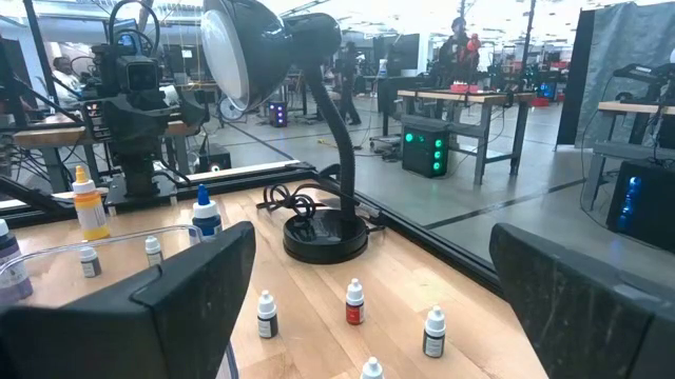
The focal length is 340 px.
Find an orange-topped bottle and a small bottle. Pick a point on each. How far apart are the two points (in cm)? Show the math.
Orange-topped bottle: pixel (88, 196), depth: about 52.3 cm
Small bottle: pixel (435, 325), depth: about 30.7 cm
Offset in the image plane: about 48.8 cm
Depth offset = 52.3 - 30.7 = 21.6 cm
Total distance = sqrt(offset in the image plane^2 + depth offset^2) = sqrt(48.8^2 + 21.6^2) = 53.4 cm
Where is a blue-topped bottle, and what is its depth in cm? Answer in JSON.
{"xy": [207, 221], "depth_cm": 42.3}
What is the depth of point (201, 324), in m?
0.078
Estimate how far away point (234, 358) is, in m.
0.309
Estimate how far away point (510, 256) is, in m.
0.093
